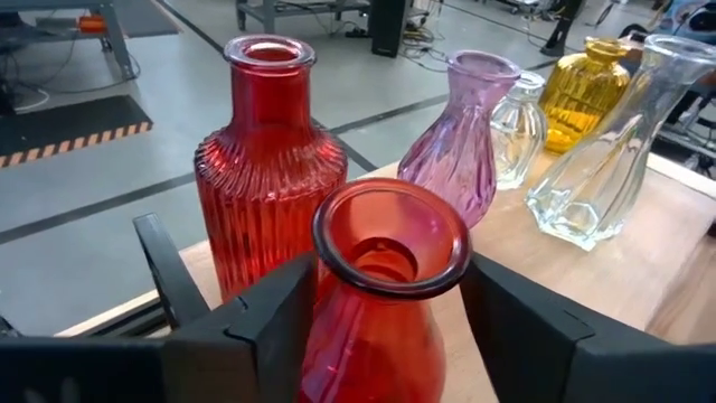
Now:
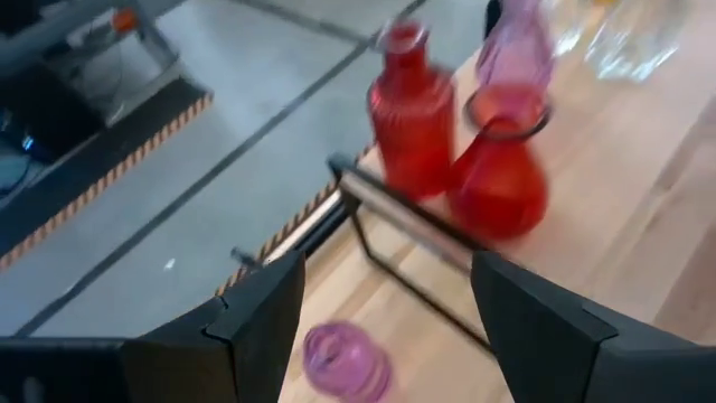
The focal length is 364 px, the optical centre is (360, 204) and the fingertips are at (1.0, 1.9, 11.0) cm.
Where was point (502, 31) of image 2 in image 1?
[438, 130]
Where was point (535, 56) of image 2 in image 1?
[471, 177]
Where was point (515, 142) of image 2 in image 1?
[402, 299]
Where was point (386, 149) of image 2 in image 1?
[216, 240]
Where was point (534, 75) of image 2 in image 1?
[465, 200]
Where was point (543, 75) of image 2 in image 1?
[476, 204]
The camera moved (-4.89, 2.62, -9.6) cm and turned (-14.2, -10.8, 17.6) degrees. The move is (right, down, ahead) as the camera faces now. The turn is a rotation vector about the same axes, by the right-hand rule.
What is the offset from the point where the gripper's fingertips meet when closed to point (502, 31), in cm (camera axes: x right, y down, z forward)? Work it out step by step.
Same point in image 1: (438, 130)
Lens distortion: small
With the camera's turn undone = (438, 130) rotated by (14.2, 10.8, -17.6) degrees = (478, -13)
Disparity in y = -13 − 31 = -44 px
Pixels from centre = -13 − 204 = -217 px
Depth = (focal length × move down − pixels from centre × move ahead) ÷ disparity = (364 × 2.62 − (-217) × (-9.6)) ÷ (-44) = (953.68 − 2083.2) ÷ (-44) = -1129.52 ÷ (-44) = 25.7 cm
Right of the camera ≈ 10.2 cm
Down from the camera ≈ -12.3 cm
From the fingertips = (right, down, depth) − fingertips = (10.2, -12.3, 25.7) − (1.0, 1.9, 11.0) = (9.2, -14.2, 14.7) cm
Would the fingertips close on that exact spot? no
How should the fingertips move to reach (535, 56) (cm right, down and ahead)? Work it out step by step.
Same point in image 1: (471, 177)
Lens distortion: small
With the camera's turn undone = (471, 177) rotated by (14.2, 10.8, -17.6) degrees = (530, 28)
Disparity in y = 28 − 56 = -28 px
Pixels from centre = 28 − 204 = -176 px
Depth = (focal length × move down − pixels from centre × move ahead) ÷ disparity = (364 × 2.62 − (-176) × (-9.6)) ÷ (-28) = (953.68 − 1689.6) ÷ (-28) = -735.92 ÷ (-28) = 26.3 cm
Right of the camera ≈ 12.8 cm
Down from the camera ≈ -10.8 cm
From the fingertips = (right, down, depth) − fingertips = (12.8, -10.8, 26.3) − (1.0, 1.9, 11.0) = (11.8, -12.7, 15.3) cm
Would the fingertips close on that exact spot? no
